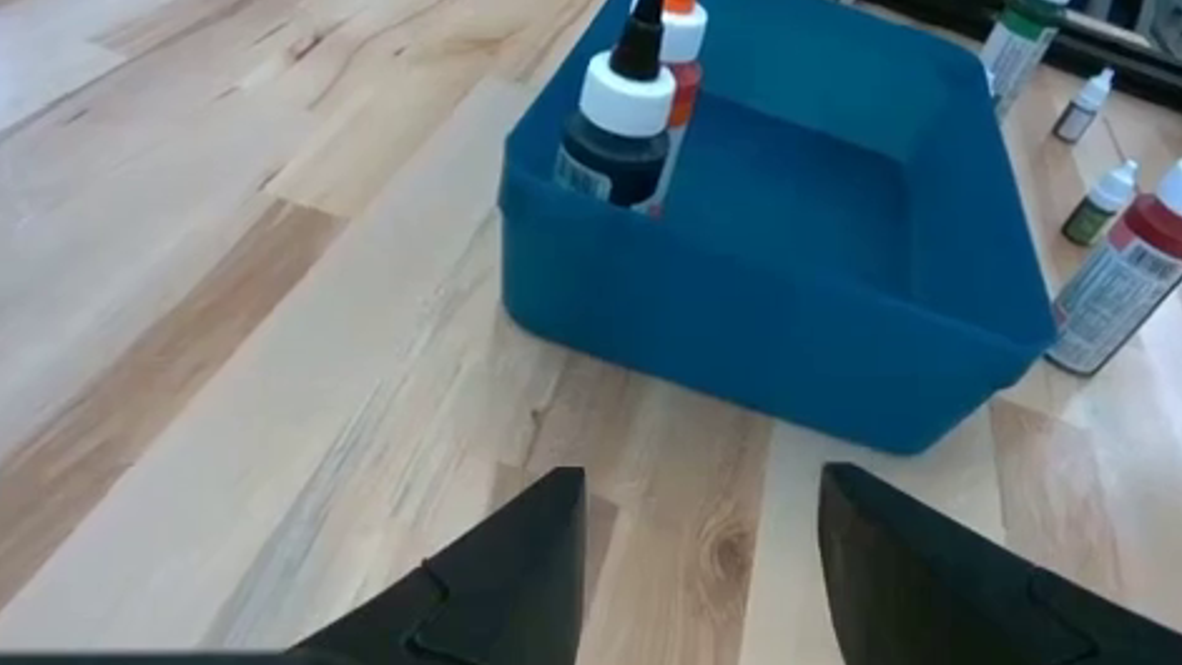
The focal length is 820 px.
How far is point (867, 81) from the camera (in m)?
0.449
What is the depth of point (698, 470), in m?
0.273
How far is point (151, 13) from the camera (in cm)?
38.5
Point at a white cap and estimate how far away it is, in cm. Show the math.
Pixel: (626, 104)
Opposite edges: (583, 85), (670, 109)
Apparent span = sqrt((670 - 583)^2 + (109 - 85)^2) = 90 px
Actual span ≈ 2.7 cm
Distance = focal length * actual span / apparent span = 820 * 2.7 / 90 = 24.6 cm
